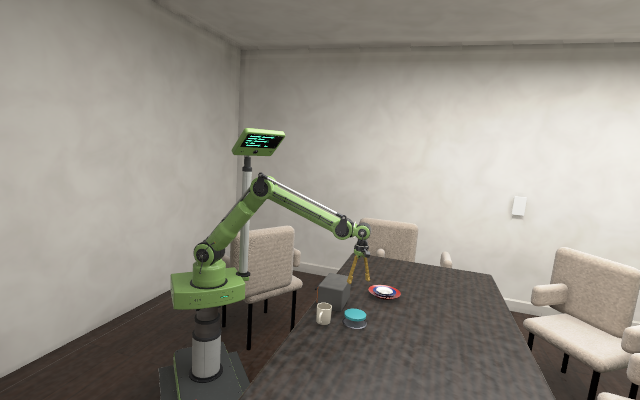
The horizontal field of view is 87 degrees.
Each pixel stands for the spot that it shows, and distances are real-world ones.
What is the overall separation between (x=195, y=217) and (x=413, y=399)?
3.264 metres

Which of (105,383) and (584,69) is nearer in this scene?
(105,383)

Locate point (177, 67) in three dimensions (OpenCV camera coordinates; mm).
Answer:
(-1423, -1324, 3377)

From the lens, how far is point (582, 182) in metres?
3.444

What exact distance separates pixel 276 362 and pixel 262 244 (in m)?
1.221

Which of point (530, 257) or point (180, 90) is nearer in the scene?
point (180, 90)

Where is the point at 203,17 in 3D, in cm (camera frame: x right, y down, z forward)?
(-114.5, -179.3, 332.2)

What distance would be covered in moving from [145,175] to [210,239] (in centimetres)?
173.4

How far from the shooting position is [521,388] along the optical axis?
4.337 feet

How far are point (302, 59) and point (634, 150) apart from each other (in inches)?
142.17

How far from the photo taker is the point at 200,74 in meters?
3.714

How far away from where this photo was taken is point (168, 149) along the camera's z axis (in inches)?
133.31

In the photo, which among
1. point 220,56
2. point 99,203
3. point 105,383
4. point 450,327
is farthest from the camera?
point 220,56

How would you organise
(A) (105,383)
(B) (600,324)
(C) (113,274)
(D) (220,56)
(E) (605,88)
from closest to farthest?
(A) (105,383) → (B) (600,324) → (C) (113,274) → (E) (605,88) → (D) (220,56)

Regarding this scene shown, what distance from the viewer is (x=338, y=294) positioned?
1.816 metres

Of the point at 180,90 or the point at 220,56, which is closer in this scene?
the point at 180,90

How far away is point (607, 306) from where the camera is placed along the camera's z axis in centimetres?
233.9

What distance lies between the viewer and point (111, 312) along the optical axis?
2959mm

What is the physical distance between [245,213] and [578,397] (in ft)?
8.756

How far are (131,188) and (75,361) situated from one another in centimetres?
139.3

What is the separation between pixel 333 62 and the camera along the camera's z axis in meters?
4.058

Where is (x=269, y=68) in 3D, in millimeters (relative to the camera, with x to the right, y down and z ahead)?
(-645, -1679, 4316)

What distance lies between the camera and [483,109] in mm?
3634
